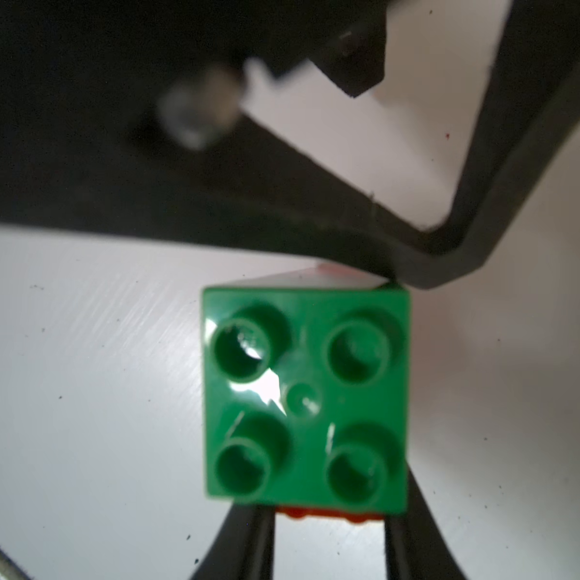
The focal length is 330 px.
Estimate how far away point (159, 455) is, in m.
0.151
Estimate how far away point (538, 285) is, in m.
0.145
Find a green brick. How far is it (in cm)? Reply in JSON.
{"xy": [303, 351], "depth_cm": 5.8}
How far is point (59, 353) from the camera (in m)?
0.154
